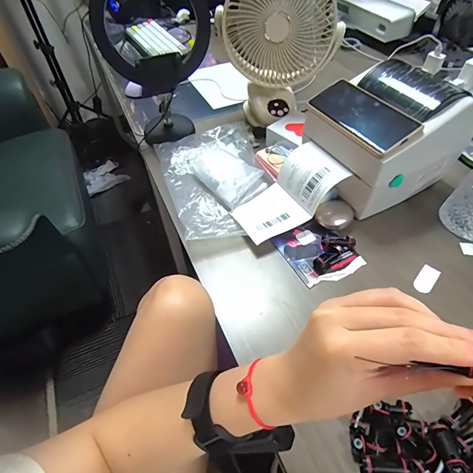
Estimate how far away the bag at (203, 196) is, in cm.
59.5
